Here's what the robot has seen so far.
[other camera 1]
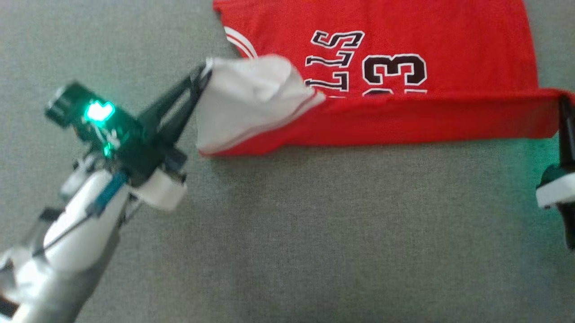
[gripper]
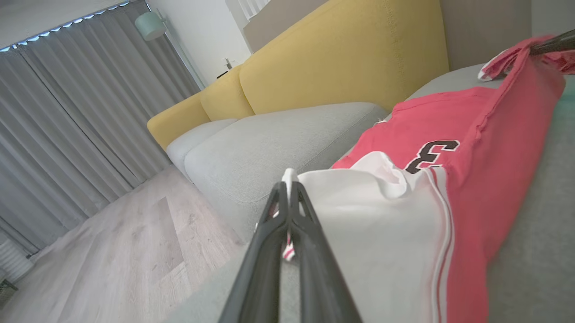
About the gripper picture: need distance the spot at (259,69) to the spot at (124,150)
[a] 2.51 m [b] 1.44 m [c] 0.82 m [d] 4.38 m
[a]

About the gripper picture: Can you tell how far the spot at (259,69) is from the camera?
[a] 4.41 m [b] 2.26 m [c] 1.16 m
[c]

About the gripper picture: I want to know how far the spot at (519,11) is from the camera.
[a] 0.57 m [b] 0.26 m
[a]

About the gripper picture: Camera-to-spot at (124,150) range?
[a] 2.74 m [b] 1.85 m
[a]

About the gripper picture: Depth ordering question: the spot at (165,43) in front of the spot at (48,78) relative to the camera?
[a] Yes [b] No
[b]

